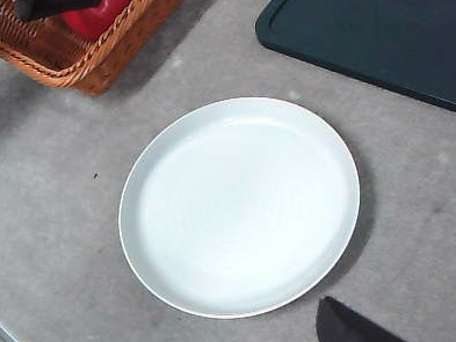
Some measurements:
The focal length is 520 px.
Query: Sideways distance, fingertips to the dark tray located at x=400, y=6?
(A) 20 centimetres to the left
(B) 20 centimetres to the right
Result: (B)
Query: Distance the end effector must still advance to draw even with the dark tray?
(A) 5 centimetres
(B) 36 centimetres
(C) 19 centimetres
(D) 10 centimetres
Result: (B)
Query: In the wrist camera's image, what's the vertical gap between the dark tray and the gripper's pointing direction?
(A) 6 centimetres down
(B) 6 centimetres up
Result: (B)
